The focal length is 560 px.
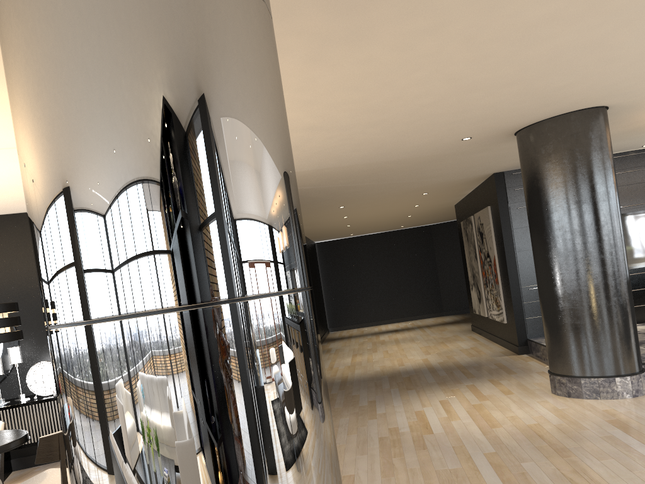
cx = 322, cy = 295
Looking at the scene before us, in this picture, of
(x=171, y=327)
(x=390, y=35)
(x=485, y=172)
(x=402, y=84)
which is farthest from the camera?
(x=485, y=172)

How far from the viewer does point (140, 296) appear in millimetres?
879

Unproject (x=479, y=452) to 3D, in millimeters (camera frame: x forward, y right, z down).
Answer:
(4354, 1226, 1233)

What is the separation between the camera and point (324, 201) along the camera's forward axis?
8621 mm

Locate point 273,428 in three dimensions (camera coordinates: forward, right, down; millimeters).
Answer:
(957, -84, 230)

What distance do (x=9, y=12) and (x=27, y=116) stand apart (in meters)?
0.18

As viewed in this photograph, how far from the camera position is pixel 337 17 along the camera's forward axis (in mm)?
2653

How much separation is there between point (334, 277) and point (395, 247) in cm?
200

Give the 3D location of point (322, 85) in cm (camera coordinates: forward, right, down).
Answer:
(354, 0, -133)

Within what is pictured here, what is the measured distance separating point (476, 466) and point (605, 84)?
10.4ft

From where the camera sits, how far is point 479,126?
5269mm

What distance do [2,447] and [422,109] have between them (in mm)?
3848

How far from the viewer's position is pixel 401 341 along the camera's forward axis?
39.2 ft

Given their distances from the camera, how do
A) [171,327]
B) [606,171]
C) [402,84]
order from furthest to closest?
[606,171] > [402,84] > [171,327]

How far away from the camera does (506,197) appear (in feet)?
27.0

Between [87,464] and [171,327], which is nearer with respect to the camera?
[171,327]

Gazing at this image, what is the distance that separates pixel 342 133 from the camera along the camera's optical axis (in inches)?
187

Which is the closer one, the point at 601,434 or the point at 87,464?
the point at 87,464

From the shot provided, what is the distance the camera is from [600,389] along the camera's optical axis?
17.4 ft

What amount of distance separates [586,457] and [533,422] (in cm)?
98

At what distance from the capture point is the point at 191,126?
0.90 m

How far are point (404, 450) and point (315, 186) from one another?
3.73 metres
